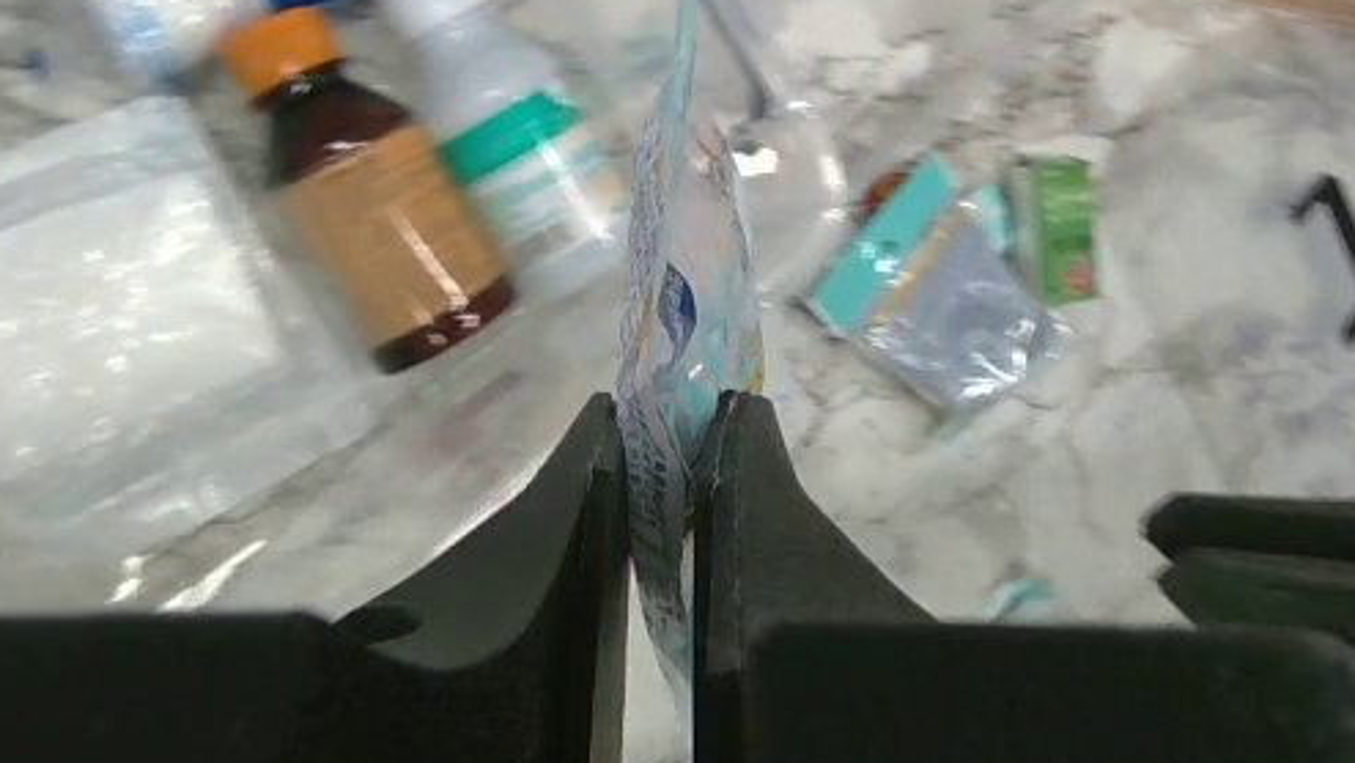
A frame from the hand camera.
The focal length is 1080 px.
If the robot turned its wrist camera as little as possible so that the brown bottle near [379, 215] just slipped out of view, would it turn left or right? right
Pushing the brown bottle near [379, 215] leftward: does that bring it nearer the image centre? no
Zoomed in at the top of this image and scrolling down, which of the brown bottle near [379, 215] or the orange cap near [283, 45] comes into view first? the orange cap
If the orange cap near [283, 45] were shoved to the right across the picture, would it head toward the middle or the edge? the middle
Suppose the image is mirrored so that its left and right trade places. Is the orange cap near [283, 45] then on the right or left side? right
